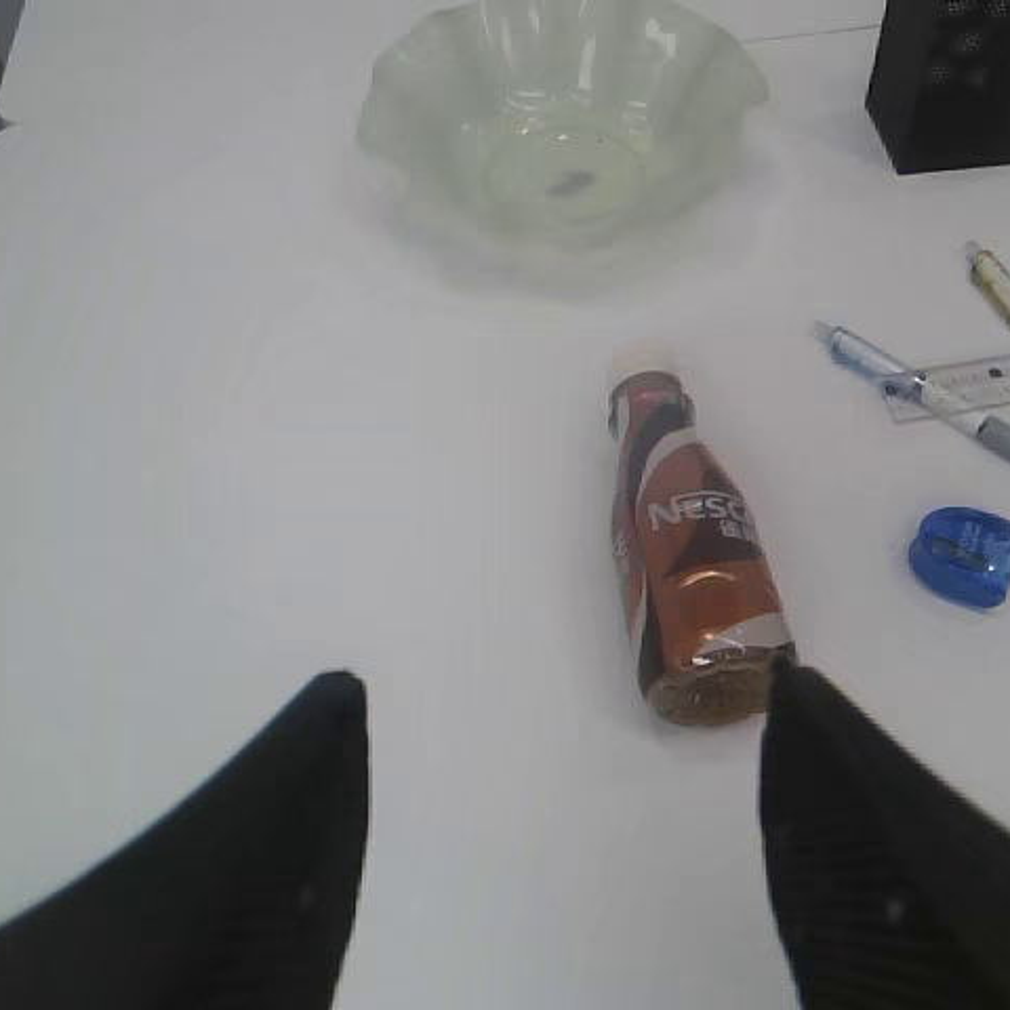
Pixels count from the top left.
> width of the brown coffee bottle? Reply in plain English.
About 5.5cm.
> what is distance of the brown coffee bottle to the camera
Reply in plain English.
Roughly 36.5cm.
